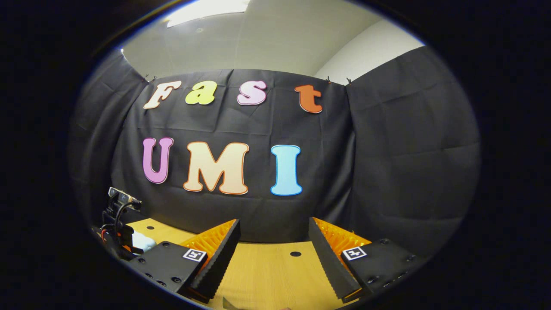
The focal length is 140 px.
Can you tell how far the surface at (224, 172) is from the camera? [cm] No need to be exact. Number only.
70
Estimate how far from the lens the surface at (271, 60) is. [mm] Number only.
1830
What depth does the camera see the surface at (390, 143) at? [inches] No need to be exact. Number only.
22
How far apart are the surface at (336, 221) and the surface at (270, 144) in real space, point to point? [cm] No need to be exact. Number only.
70
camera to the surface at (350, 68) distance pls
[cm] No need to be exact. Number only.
107
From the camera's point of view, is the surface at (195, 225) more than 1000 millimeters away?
no
